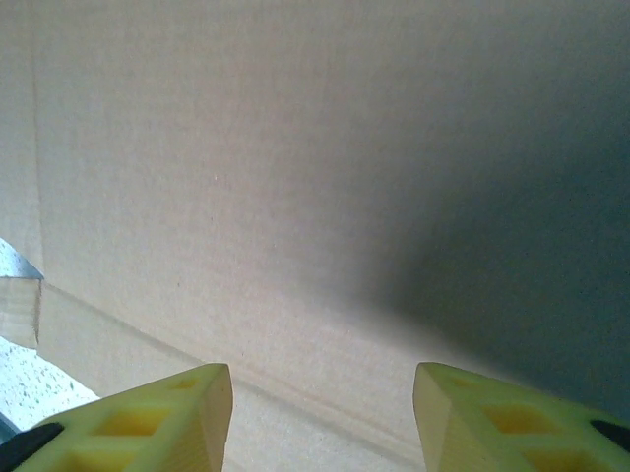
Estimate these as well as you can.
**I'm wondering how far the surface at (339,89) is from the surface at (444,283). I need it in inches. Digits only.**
2.6

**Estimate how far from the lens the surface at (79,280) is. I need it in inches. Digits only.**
8.1

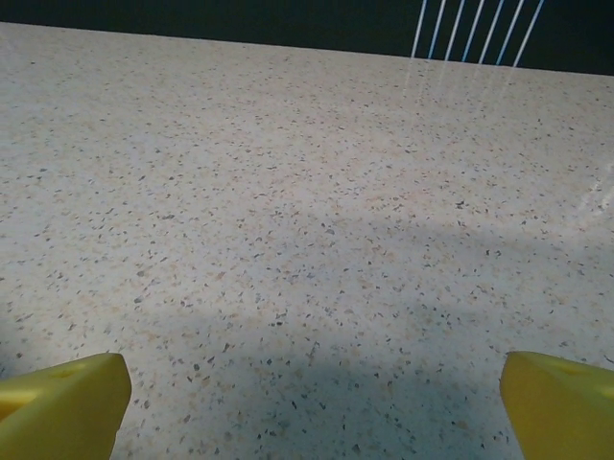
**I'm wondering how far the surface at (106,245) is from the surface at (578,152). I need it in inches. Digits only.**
13.8

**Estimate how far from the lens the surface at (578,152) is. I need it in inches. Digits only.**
11.8

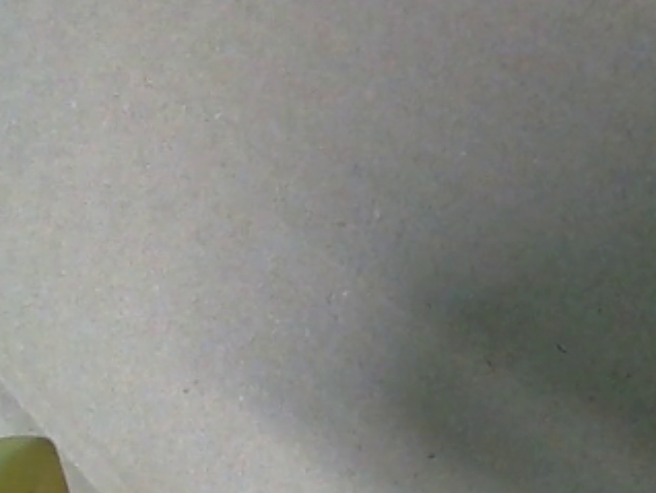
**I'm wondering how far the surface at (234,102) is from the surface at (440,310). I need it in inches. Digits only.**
2.0

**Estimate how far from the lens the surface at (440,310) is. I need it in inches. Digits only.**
4.7

